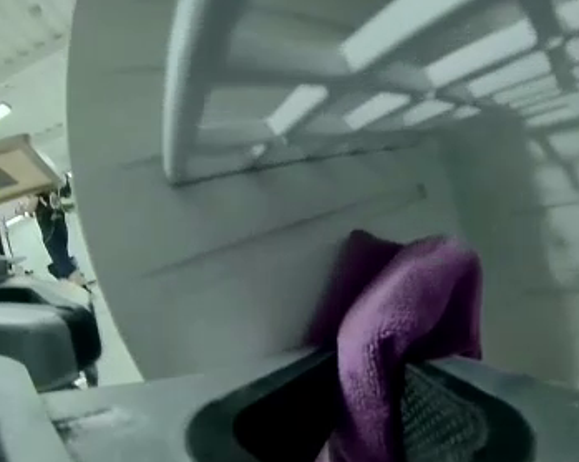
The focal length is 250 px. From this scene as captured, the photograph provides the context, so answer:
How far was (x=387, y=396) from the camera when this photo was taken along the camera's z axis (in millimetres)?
79

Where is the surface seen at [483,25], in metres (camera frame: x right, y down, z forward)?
(0.112, -0.134, 0.098)

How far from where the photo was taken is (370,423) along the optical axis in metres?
0.080

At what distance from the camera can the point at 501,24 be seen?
0.287 ft

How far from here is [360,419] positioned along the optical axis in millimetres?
82

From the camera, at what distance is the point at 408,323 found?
0.082m

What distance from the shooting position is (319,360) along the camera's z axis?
8.9 centimetres

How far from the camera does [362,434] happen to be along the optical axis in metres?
0.082

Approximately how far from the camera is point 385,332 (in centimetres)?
8.3

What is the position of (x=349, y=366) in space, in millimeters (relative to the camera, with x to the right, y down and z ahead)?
(20, 53, 88)

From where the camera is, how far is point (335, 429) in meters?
0.092

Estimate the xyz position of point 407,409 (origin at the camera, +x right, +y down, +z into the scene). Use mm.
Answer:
(40, 69, 76)
